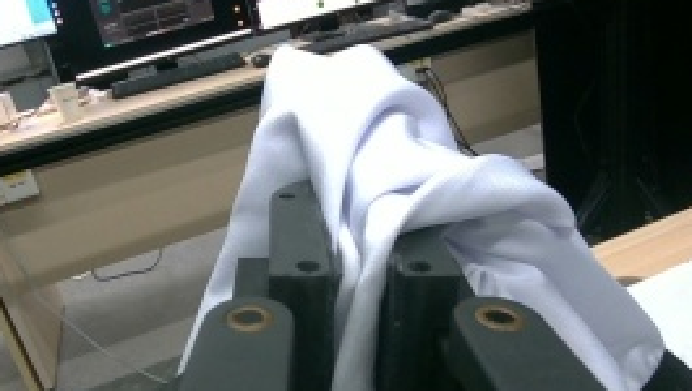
What's the camera's distance to the cloth near (366, 139) (meters)?
Answer: 0.11
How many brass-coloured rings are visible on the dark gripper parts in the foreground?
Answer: Two brass-coloured rings.
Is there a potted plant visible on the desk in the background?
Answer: No, there is no potted plant visible on the desk.
Looking at this photo, what's the depth of the spot at pixel (685, 113) (meters)?
Answer: 1.39
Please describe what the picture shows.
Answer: The picture shows a dark robotic gripper holding a draped white fabric in front of a desk with monitors and keyboards.
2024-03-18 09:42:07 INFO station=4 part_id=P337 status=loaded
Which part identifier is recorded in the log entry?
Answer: The recorded part identifier is P337.
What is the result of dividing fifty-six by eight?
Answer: Fifty-six divided by eight equals seven.
